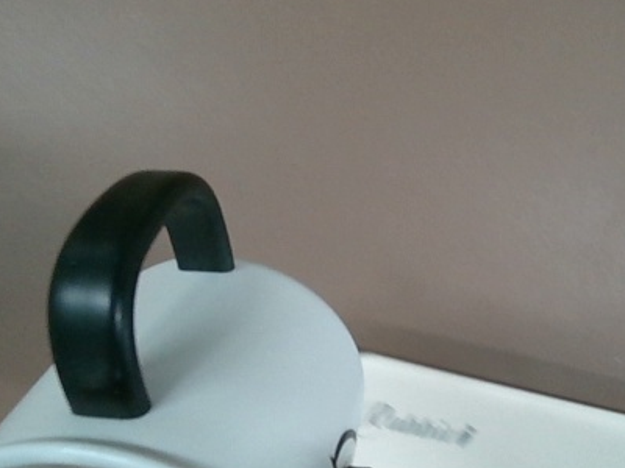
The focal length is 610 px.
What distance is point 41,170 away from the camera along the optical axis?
1.345 feet

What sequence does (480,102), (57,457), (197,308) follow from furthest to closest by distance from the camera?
1. (480,102)
2. (197,308)
3. (57,457)

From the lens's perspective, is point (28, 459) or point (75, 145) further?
point (75, 145)

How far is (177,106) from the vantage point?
405 millimetres

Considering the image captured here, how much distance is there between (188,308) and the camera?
0.15 metres

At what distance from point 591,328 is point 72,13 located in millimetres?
397

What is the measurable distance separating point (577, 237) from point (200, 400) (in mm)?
345

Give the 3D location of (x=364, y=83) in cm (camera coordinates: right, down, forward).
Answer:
(3.5, -9.6, 39.9)

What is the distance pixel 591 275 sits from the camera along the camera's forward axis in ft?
1.31

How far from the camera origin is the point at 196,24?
401 mm

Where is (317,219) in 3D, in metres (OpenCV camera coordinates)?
(0.004, -0.009, 0.405)

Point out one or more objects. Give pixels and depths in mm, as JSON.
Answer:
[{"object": "cup", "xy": [224, 367], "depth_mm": 131}]

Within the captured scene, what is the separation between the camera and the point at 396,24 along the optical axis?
396mm

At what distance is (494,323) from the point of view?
405mm

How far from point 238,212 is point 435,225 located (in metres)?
0.13

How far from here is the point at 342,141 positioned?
1.319 ft

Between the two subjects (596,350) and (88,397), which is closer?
(88,397)

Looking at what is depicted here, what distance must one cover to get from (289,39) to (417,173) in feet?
0.39
